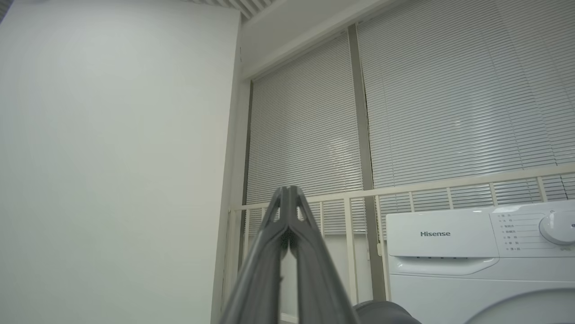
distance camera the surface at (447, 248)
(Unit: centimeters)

42.8 cm.

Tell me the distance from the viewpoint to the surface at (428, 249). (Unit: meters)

0.445 m.

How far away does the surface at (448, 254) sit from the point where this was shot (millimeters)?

428 mm.

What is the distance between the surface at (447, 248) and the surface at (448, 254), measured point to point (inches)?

0.5 in.

